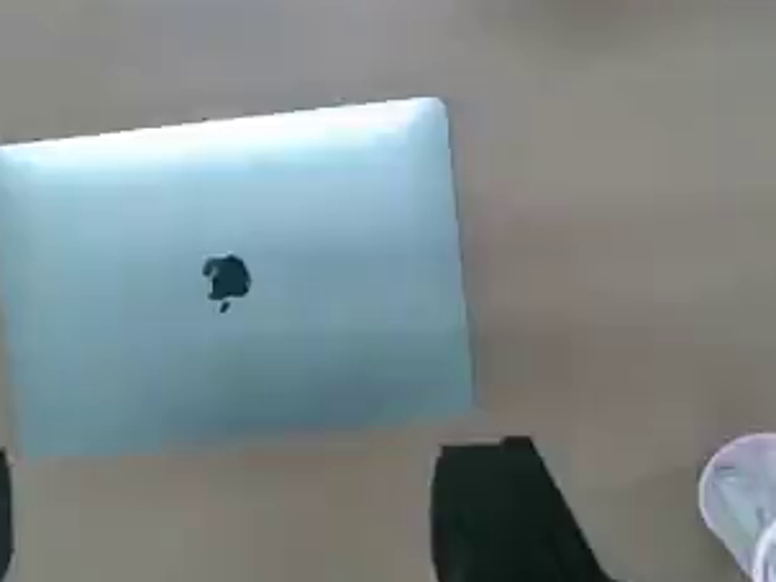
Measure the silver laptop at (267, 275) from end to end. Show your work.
True size ≈ 30.3 cm
Edge pixels: (2, 306), (460, 254)
Size in pixels = √((460 − 2)² + (306 − 254)²) = 461 px
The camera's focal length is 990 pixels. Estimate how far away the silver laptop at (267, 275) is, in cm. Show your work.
Distance = focal length × true size / size in pixels = 990 × 30.3 / 461 = 65.1 cm
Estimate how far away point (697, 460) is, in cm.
66.4
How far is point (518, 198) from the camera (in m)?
0.647
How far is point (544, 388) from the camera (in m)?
0.660
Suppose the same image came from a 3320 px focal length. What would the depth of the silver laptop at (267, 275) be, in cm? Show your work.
Distance = focal length × true size / size in pixels = 3320 × 30.3 / 461 = 218.2 cm
